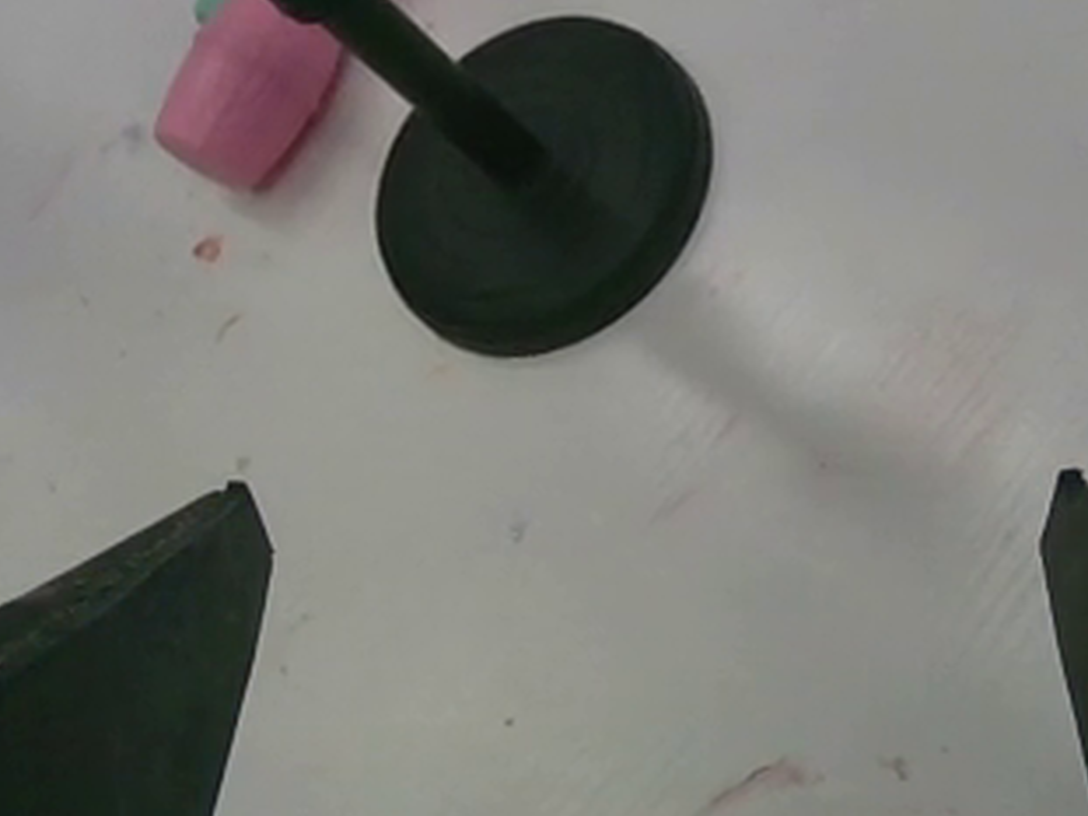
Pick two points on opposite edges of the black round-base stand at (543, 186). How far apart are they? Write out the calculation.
Actual size ≈ 10.6 cm
Opposite edges: (418, 313), (670, 60)
Size in pixels = √((670 − 418)² + (313 − 60)²) = 357 px
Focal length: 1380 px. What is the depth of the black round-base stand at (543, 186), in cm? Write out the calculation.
Depth = focal length × actual size ÷ size in pixels = 1380 × 10.6 ÷ 357 = 41.0 cm
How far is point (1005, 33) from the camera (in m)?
0.378
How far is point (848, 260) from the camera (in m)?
0.371
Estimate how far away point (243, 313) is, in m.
0.456
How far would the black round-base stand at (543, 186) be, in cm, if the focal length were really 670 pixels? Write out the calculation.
Depth = focal length × actual size ÷ size in pixels = 670 × 10.6 ÷ 357 = 19.9 cm
